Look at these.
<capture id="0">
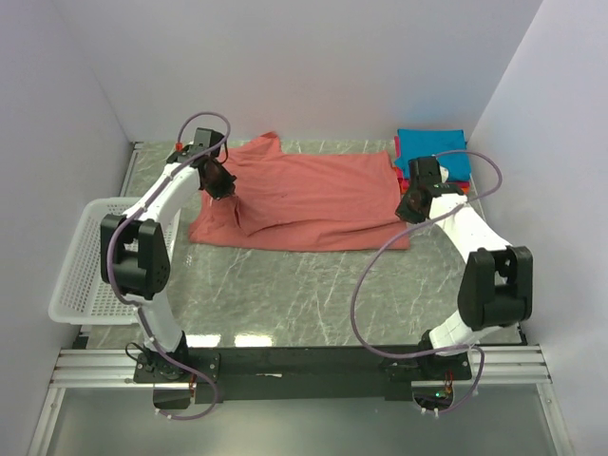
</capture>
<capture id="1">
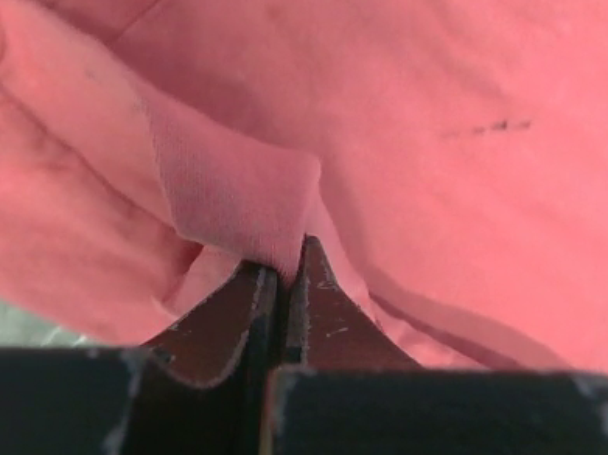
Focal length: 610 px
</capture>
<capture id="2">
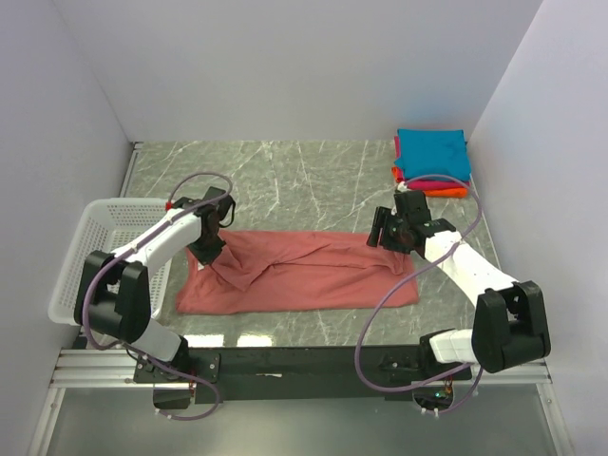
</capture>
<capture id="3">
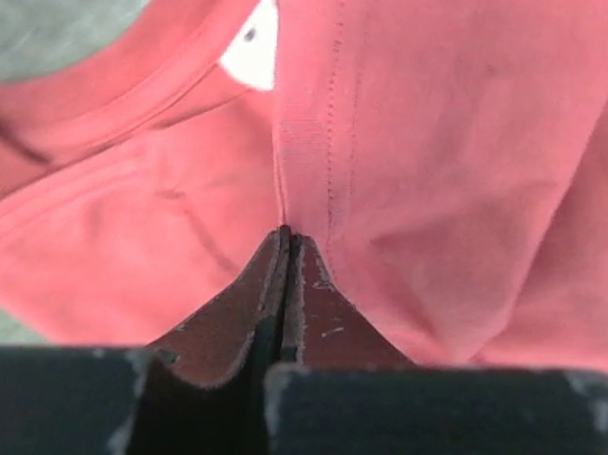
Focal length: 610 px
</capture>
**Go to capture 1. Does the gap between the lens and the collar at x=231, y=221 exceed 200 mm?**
No

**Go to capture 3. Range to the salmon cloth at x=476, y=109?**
160 mm from the camera.

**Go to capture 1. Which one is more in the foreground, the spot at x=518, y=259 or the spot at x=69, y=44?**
The spot at x=69, y=44, by the look of it.

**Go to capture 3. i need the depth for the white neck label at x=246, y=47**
About 176 mm from the camera.

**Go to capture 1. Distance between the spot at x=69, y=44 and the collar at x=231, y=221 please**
About 94 mm.

